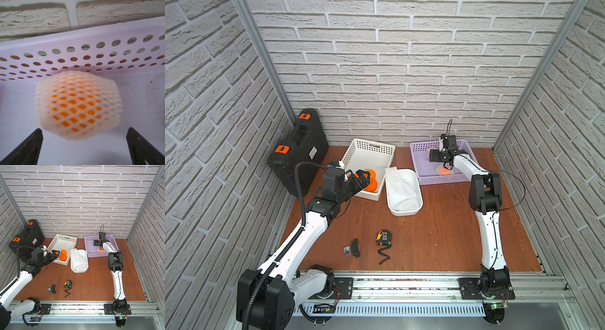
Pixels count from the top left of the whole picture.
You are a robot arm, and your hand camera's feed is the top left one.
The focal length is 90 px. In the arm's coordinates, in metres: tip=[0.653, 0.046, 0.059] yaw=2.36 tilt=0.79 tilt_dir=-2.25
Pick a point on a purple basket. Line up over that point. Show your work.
Purple basket: pixel (100, 40)
Spot straight below the gripper: (87, 128)
Gap right in the picture: about 0.017 m
Gap up in the picture: about 0.087 m
Picture right, in the arm's axes = (cos(yaw), sin(yaw)) = (cos(2.36), sin(2.36)) = (-0.710, 0.704)
Picture up, in the arm's axes = (-sin(yaw), cos(yaw)) = (-0.704, -0.710)
Move = gap right * picture right + gap up * picture up = 0.017 * (-0.710, 0.704) + 0.087 * (-0.704, -0.710) = (-0.073, -0.050) m
Goal = tip + move = (0.653, 0.046) + (-0.073, -0.050) = (0.580, -0.004) m
Length of the move = sqrt((-0.073)^2 + (-0.050)^2) = 0.088 m
Already lined up (within 0.02 m)? 0.088 >= 0.02, so no
